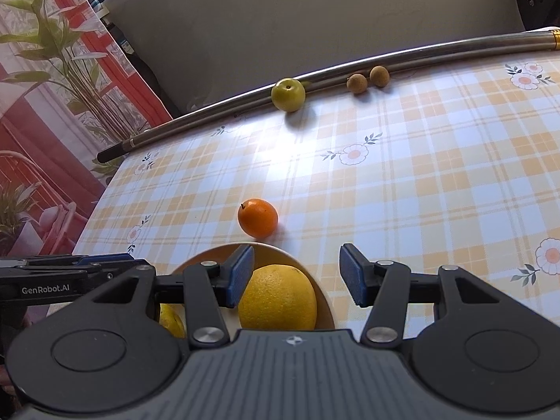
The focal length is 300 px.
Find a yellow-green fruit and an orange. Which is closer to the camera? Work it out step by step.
Yellow-green fruit: at (288, 91), depth ≈ 38.3 cm
Orange: at (258, 218), depth ≈ 26.1 cm
Compare the depths: 26.1 < 38.3
Closer: orange
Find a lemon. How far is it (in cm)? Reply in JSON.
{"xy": [277, 299], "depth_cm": 17.5}
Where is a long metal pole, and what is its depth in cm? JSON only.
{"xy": [526, 38], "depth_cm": 28.1}
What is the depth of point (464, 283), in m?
0.075
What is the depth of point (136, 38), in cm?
140.0
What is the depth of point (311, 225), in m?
0.267
